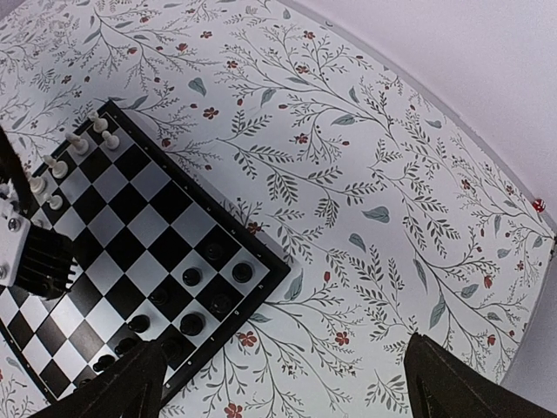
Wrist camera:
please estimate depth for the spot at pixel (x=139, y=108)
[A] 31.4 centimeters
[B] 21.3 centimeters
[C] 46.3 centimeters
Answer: [A] 31.4 centimeters
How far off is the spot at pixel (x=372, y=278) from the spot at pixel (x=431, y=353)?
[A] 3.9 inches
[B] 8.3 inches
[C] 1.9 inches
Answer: [B] 8.3 inches
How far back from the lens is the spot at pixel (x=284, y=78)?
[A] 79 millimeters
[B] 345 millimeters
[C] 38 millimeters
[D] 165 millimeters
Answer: [B] 345 millimeters
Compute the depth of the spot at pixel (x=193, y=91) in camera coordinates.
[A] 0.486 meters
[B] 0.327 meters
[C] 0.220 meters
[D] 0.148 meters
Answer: [B] 0.327 meters
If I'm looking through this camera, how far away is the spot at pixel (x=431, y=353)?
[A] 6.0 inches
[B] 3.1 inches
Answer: [B] 3.1 inches
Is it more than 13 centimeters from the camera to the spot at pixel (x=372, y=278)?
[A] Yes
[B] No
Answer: [A] Yes
